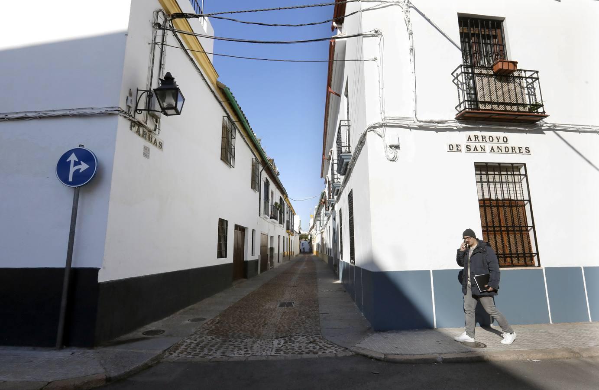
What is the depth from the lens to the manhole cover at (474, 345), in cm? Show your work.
Edges: (461, 343), (486, 345)
Actual span across the line of sight ≈ 34.3 cm
Span in pixels = √((486 − 461)² + (345 − 343)²) = 25 px
Focal length ≈ 320 px
Depth = focal length × actual span ÷ span in pixels = 320 × 34.3 ÷ 25 = 439.0 cm
